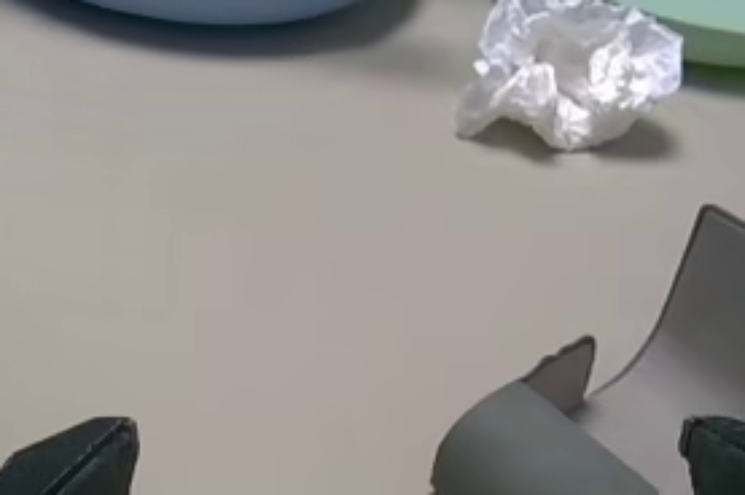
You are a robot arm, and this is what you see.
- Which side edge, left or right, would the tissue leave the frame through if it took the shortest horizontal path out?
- Right
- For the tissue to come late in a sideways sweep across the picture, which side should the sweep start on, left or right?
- Left
